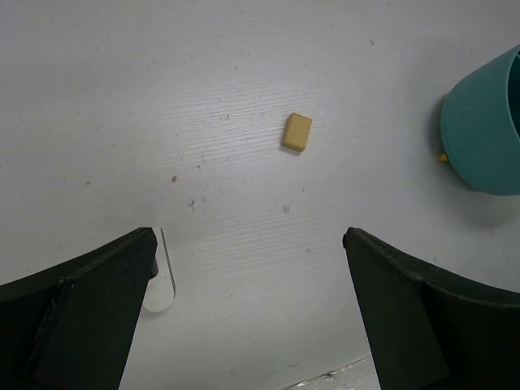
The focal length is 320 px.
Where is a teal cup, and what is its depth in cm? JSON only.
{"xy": [481, 109], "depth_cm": 29.6}
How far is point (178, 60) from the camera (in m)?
0.299
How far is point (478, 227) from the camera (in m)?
0.366
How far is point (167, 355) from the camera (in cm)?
26.6
